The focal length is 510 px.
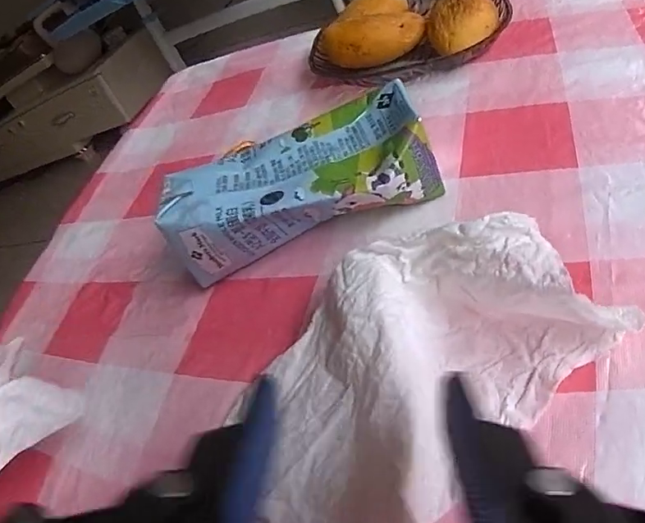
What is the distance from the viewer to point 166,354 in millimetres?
223

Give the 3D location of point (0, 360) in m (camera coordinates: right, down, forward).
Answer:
(-0.210, 0.062, 0.274)

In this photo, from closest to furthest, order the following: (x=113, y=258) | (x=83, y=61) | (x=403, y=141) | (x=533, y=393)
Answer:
(x=533, y=393)
(x=403, y=141)
(x=113, y=258)
(x=83, y=61)

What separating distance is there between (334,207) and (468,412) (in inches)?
4.90

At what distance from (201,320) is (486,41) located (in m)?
0.230

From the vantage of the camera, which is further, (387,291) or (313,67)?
(313,67)

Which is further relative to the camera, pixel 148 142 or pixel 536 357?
pixel 148 142

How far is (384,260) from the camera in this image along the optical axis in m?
0.174

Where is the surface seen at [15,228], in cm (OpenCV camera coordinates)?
(-115.7, -12.5, 163.9)

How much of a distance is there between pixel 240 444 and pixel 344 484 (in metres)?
0.068

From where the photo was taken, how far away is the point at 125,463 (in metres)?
0.189

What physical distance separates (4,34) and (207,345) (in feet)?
6.713

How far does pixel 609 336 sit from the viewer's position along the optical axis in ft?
0.466

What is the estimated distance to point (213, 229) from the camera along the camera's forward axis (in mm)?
205

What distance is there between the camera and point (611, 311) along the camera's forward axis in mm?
147

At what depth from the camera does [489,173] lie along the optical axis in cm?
21.9

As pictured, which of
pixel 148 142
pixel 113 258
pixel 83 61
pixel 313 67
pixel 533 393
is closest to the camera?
pixel 533 393

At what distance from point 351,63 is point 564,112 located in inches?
5.75

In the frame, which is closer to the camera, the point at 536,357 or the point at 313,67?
the point at 536,357

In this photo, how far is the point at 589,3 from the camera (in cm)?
28.8

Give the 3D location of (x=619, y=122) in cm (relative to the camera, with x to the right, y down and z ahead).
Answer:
(14.2, -6.8, 20.6)

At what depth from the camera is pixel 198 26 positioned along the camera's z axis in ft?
4.389
